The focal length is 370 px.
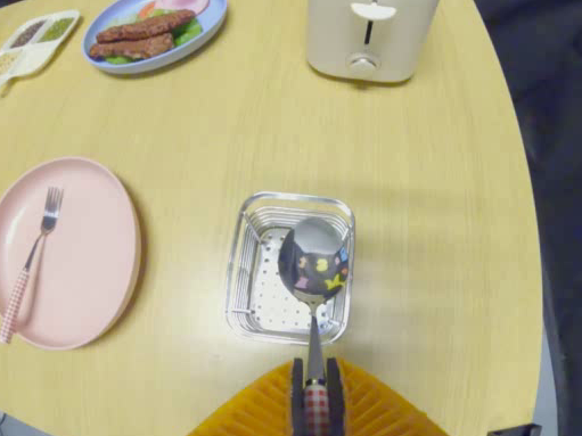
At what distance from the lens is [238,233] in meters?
0.253

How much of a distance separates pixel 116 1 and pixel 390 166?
0.483 metres

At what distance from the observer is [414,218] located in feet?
1.085

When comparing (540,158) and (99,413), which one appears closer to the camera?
(99,413)

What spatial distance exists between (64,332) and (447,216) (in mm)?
395

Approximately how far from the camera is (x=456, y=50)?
40.3 centimetres

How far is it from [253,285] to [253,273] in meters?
0.011

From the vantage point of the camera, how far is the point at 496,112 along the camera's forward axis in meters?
0.370

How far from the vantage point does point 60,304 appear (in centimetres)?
30.1

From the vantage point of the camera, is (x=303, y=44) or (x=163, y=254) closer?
(x=163, y=254)

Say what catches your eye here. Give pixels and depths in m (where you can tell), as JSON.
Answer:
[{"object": "plate", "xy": [90, 243], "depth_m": 0.322}, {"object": "counter", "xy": [272, 118], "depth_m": 0.373}, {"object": "wire cutlery holder", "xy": [261, 243]}, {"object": "spoon", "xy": [314, 268]}]

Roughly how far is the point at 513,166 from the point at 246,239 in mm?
298

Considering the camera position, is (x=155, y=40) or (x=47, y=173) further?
(x=155, y=40)

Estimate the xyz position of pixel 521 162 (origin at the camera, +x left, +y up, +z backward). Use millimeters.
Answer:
(-256, 71, -348)

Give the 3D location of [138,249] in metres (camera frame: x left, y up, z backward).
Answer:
(0.136, -0.033, -0.305)

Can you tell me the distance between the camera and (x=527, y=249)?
1.029 feet

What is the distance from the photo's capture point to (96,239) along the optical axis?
32.3 centimetres

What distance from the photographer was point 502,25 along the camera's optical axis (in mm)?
590
